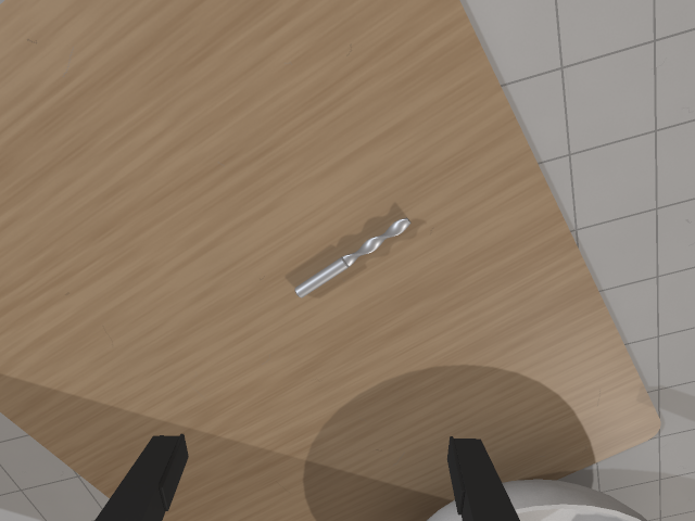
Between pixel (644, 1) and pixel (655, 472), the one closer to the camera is pixel (644, 1).
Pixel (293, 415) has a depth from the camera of 10.1 inches.
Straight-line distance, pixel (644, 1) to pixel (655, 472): 9.8 inches.
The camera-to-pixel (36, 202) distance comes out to 8.0 inches.
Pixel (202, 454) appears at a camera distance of 10.5 inches.
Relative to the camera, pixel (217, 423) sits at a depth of 10.2 inches.
